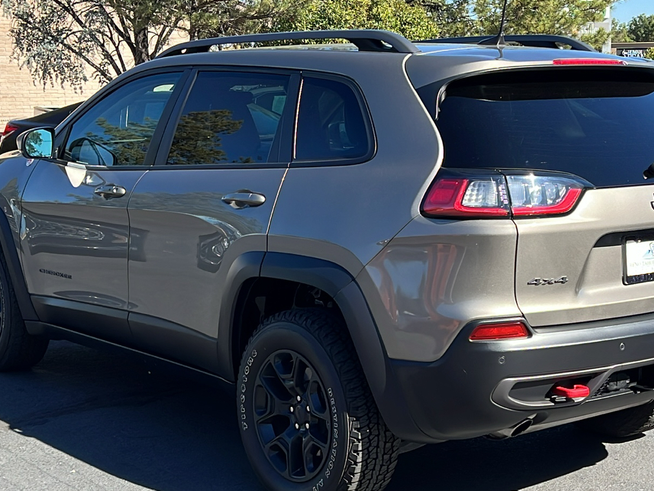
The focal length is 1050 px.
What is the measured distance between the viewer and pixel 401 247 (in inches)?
142

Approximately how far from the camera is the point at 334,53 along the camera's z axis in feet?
13.9

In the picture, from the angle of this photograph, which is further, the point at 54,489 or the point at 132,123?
the point at 132,123

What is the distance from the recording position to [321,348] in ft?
12.6

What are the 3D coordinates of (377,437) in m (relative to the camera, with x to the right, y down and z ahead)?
(0.18, 0.70, 3.80)

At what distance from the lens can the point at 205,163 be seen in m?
4.59

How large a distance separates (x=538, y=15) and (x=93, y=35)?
414 inches

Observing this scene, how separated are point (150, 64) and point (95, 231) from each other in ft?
2.83

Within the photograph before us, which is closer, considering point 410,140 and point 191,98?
point 410,140

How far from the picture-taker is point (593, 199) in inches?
143

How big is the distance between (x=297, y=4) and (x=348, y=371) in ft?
57.8

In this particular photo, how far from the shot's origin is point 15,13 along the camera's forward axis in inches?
887

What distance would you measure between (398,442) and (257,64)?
1750 mm

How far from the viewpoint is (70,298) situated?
5.40m

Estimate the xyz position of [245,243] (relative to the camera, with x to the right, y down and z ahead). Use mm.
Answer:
(-328, -6, 4206)

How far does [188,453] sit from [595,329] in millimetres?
2061

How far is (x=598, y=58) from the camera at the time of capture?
161 inches

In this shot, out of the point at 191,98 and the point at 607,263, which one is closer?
the point at 607,263

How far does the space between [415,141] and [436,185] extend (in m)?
0.23

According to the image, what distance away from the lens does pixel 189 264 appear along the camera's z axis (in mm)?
4530

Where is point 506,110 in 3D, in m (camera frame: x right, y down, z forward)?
(0.65, -0.49, 3.77)
